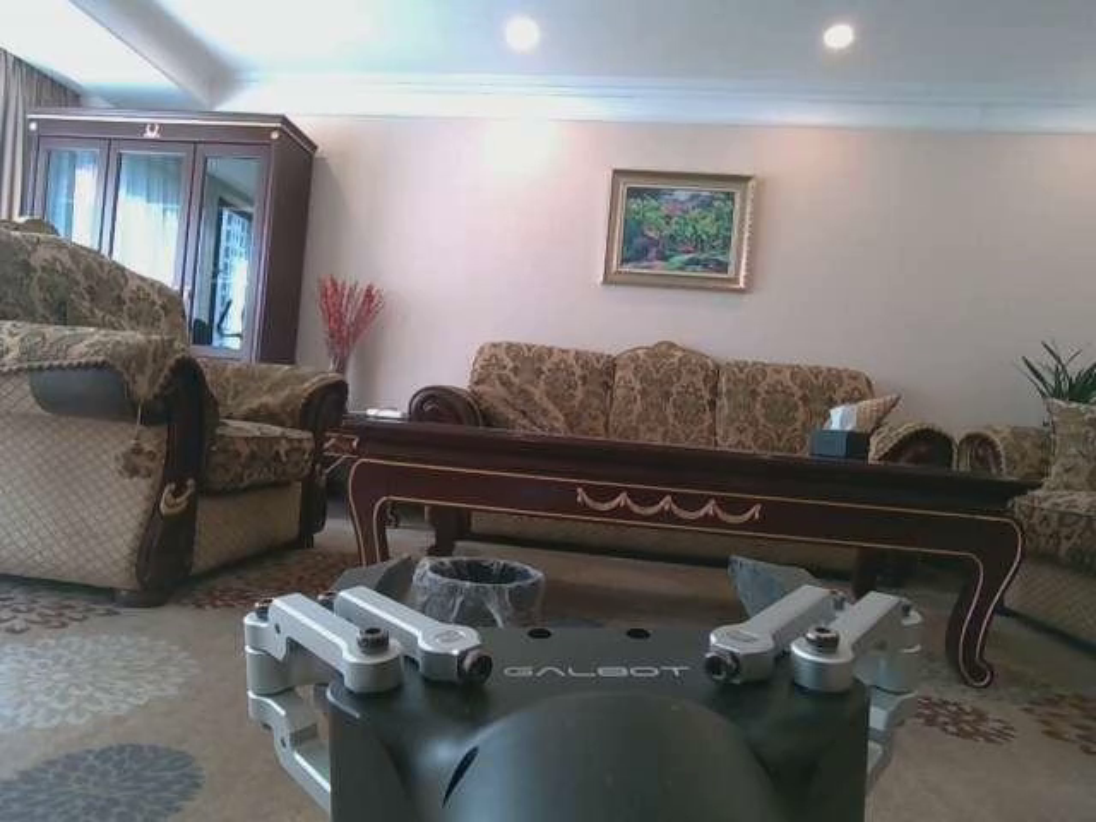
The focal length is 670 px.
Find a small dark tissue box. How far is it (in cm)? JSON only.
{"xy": [827, 444], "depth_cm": 196.3}
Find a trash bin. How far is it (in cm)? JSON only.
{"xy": [473, 591], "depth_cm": 112.5}
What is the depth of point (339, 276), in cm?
397.5
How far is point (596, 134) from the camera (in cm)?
381.0
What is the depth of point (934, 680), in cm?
158.9
